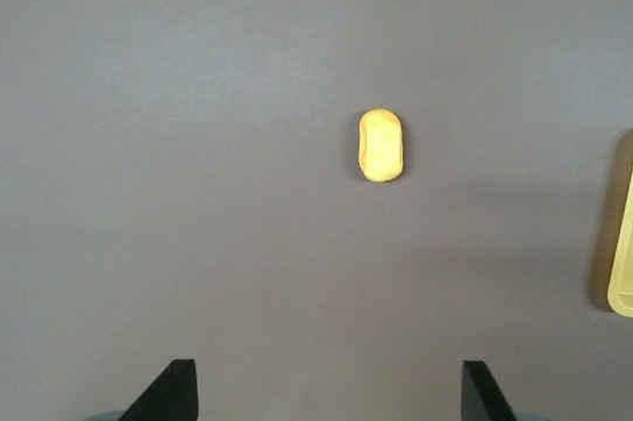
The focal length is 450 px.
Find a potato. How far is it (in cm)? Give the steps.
Pixel: (382, 147)
Opposite edges: (381, 108), (381, 182)
Size in the image = 182 − 108 = 74 px
Actual size ≈ 9.3 cm
Distance from the camera = focal length × actual size / size in the image = 450 × 9.3 / 74 = 56.6 cm
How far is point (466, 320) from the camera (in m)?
0.66
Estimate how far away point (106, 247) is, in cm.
67.0
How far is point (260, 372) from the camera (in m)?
0.69
